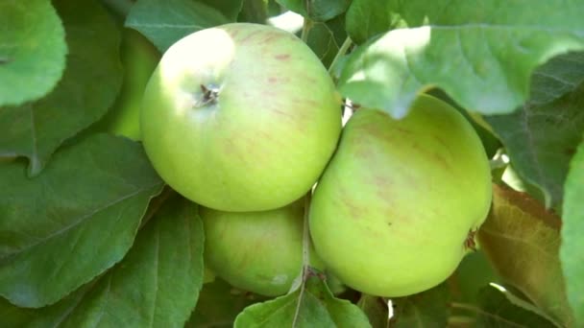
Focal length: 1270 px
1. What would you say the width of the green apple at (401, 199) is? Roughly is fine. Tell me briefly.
Looks like 8 cm.
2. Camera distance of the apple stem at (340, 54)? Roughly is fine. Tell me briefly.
Roughly 50 cm.
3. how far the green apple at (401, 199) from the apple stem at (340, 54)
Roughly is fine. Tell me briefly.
It comes to 7 cm.
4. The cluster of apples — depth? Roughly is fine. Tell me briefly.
That's 46 cm.
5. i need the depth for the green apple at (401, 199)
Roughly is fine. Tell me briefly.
Close to 46 cm.
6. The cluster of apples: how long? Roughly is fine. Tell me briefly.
Best guess, 13 cm.
